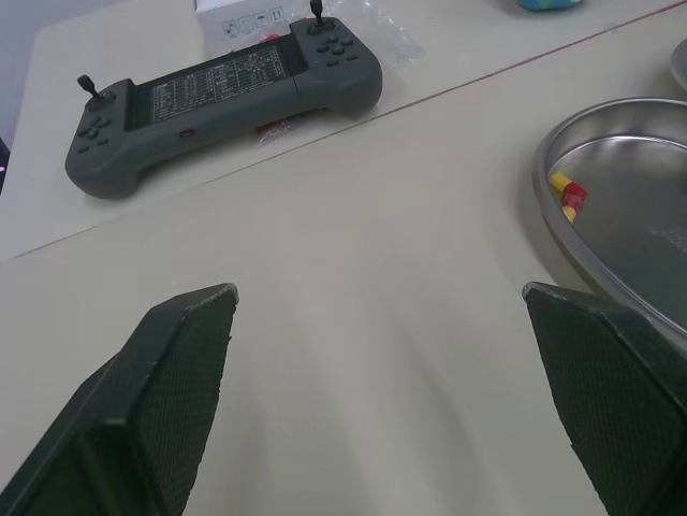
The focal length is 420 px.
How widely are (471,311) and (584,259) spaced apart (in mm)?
52

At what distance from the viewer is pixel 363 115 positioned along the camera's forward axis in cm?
30.0

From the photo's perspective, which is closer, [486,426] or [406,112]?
[486,426]

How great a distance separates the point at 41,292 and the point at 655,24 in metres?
0.454

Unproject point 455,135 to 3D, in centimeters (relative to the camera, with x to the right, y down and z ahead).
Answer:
(6.9, -7.9, 26.9)

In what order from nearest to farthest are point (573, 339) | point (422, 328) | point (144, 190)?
point (573, 339), point (422, 328), point (144, 190)

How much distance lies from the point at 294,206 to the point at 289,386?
0.113 m

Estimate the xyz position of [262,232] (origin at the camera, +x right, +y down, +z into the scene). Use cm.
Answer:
(-4.9, -1.6, 24.8)

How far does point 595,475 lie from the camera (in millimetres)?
74

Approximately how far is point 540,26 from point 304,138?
210 mm

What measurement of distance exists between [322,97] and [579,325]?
0.777 feet

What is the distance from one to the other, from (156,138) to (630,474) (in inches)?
11.36

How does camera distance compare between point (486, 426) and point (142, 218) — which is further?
point (142, 218)

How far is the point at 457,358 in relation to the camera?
18.0cm

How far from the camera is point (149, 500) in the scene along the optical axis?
2.39 inches

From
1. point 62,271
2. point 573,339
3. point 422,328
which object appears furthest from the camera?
point 62,271

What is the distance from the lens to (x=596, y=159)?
0.236 metres

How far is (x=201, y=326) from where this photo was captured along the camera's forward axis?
7.9 cm

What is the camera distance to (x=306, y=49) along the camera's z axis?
0.286 meters

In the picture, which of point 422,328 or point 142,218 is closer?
point 422,328

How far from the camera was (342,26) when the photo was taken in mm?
300

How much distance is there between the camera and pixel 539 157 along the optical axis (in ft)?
0.710

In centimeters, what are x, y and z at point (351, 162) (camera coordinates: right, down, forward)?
(0.3, -6.2, 27.2)
